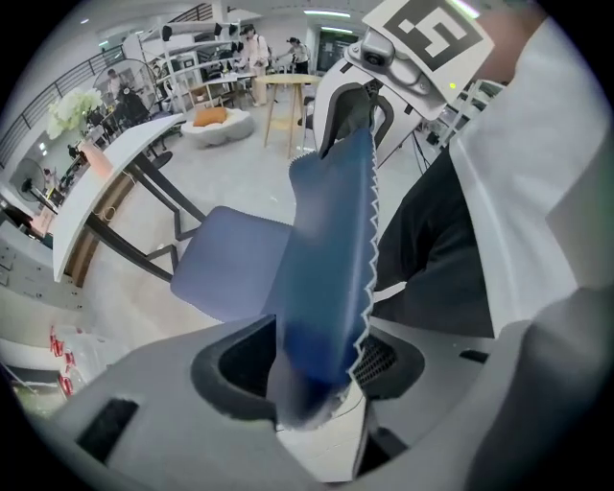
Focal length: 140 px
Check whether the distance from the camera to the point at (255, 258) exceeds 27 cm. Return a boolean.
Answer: true
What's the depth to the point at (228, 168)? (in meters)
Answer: 1.247 m
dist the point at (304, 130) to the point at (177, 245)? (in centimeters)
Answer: 131.0 cm
